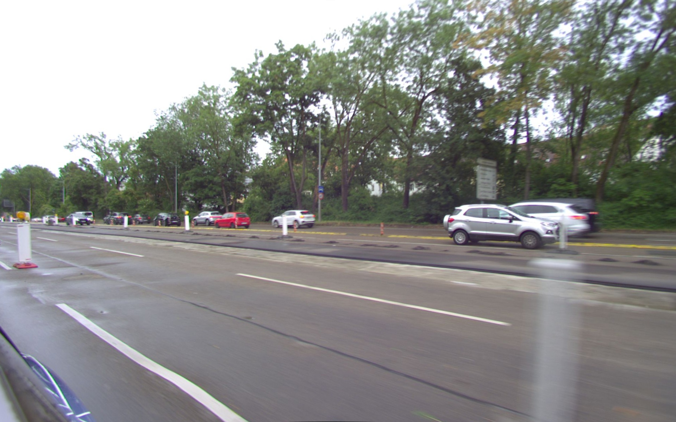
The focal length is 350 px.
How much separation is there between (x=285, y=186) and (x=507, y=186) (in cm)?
2140

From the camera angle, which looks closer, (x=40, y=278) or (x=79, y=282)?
(x=79, y=282)

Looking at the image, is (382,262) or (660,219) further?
(660,219)

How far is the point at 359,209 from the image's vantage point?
3174 cm

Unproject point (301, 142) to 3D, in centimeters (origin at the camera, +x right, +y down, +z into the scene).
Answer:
(-314, -660, 3534)

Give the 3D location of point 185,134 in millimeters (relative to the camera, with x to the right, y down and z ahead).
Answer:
(-18860, -9307, 44786)

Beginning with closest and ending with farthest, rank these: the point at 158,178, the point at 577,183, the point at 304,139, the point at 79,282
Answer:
the point at 79,282, the point at 577,183, the point at 304,139, the point at 158,178

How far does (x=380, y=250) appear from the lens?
1244 cm

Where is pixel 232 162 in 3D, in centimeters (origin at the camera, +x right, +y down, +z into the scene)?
(-1351, -615, 4762)

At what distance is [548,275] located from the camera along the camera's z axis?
7614 mm

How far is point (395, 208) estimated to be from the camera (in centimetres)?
2959

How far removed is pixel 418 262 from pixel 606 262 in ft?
15.6

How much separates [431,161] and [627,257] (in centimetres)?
1486

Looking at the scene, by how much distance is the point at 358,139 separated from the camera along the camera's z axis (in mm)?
36215

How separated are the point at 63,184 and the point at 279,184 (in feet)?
209

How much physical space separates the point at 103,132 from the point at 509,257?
253 ft

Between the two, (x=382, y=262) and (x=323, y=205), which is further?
(x=323, y=205)

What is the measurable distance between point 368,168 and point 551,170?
19.4 meters

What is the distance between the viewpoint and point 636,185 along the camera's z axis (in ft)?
68.1

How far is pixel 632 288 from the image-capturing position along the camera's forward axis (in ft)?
21.5

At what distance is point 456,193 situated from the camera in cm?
2471

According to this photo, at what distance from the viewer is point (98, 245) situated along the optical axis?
16358mm

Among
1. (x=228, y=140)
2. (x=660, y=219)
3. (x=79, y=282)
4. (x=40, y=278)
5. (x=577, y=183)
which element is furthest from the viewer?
(x=228, y=140)
